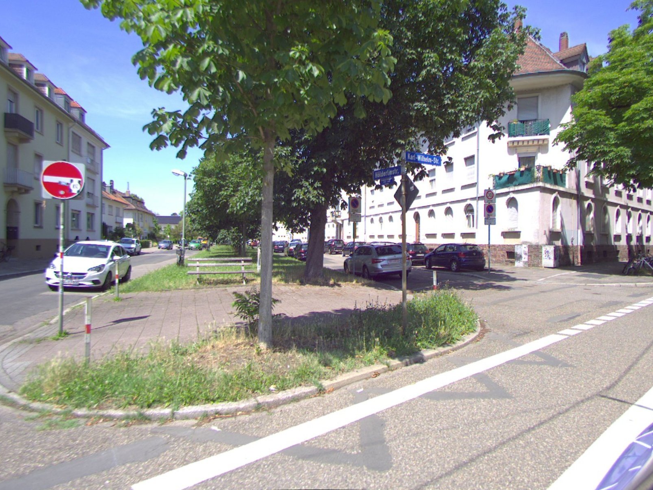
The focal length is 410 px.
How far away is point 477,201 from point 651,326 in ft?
61.1

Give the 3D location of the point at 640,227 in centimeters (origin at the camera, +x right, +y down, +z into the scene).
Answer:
(2465, -131, 3223)

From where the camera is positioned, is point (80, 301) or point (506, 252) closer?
point (80, 301)

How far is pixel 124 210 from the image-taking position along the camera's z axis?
240 feet

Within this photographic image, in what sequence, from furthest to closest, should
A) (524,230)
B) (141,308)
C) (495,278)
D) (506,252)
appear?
1. (506,252)
2. (524,230)
3. (495,278)
4. (141,308)

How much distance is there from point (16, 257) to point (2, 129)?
7.67 meters

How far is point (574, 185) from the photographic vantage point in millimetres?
22976

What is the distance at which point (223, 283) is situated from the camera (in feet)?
41.1

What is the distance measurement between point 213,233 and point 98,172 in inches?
792

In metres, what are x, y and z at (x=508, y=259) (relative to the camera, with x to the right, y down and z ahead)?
(10.02, 0.77, 22.47)

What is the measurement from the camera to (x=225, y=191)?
21.1 m

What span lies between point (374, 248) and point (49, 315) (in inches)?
435

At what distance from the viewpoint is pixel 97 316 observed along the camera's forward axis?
26.8 feet

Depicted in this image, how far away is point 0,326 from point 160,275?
7213mm

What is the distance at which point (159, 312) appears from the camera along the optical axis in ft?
27.4

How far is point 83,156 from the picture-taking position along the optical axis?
3737cm

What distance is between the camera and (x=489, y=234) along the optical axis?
24.1 metres

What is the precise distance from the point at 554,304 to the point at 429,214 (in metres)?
21.7

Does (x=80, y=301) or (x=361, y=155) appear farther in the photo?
(x=361, y=155)

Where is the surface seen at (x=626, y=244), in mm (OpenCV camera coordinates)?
(21657, -9, 29628)

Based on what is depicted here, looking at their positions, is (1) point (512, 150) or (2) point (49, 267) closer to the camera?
(2) point (49, 267)

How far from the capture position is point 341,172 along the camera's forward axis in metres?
13.4

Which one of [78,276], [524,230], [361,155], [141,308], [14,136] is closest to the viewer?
[141,308]
